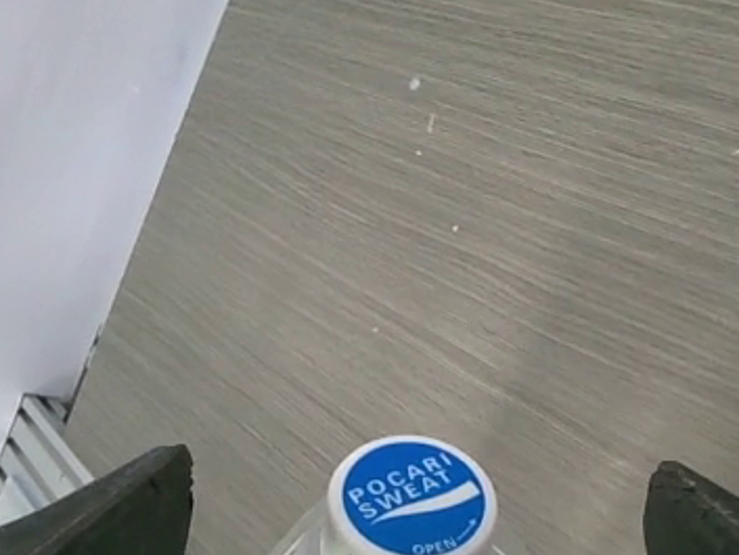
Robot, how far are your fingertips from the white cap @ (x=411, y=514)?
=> 0.5 in.
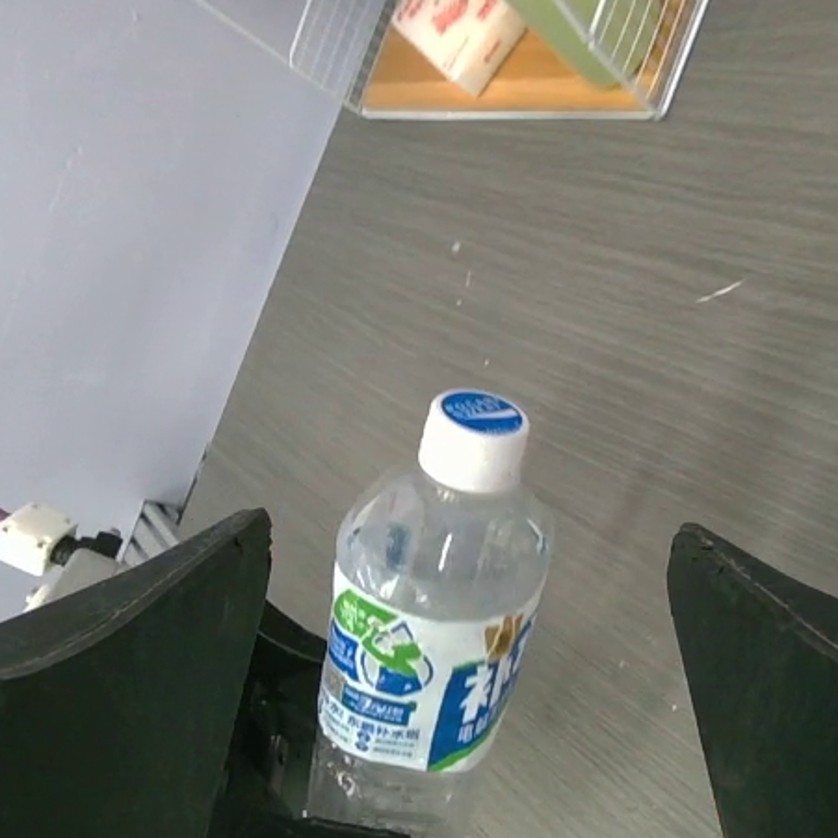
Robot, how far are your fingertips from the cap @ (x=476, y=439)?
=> 2.2 in.
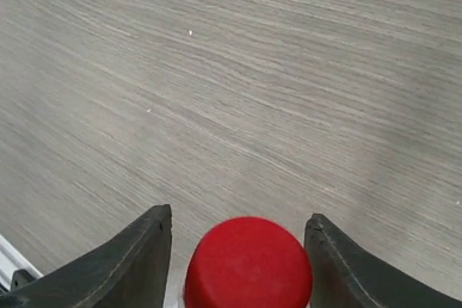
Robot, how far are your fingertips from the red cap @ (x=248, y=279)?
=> 1.4 in.
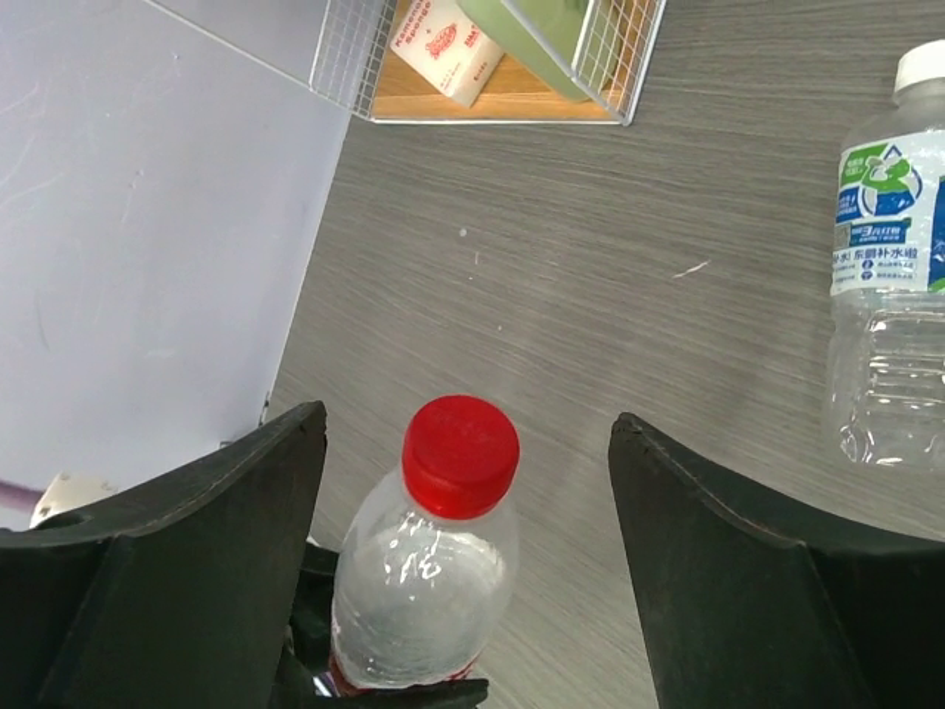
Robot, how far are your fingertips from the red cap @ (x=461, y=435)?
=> 0.4 in.
